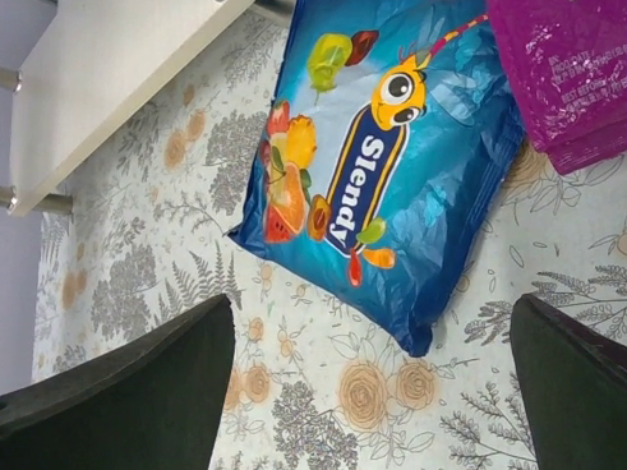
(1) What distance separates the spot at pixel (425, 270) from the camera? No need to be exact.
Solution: about 11 in
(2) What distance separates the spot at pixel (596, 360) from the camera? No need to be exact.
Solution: about 4 in
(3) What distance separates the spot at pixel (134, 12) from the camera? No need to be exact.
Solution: about 20 in
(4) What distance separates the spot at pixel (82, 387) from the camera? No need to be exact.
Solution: about 3 in
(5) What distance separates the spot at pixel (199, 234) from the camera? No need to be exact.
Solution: about 20 in
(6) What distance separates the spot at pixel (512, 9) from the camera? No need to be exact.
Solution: about 8 in
